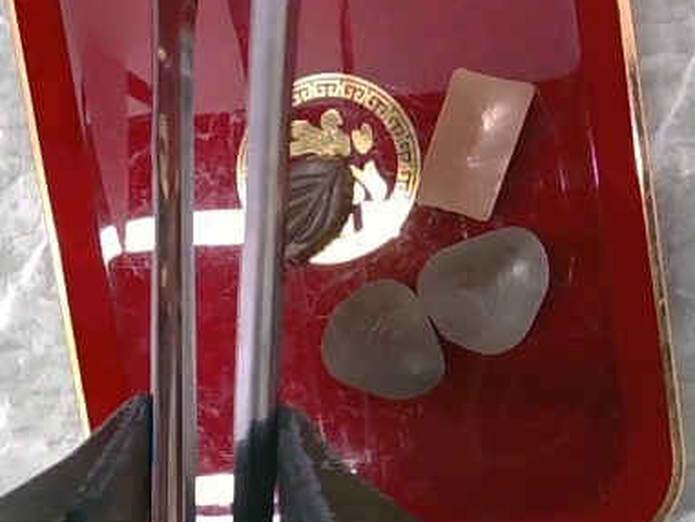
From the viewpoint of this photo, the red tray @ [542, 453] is 8.1 in away.
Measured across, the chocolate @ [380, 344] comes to 1.2 in.
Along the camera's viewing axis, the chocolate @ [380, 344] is 7.7 in out.
